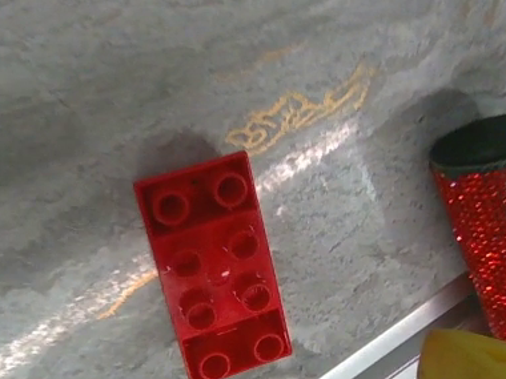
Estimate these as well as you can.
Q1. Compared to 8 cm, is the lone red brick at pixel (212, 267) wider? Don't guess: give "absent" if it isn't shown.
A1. Nope

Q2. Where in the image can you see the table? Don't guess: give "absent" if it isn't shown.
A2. (25, 45)

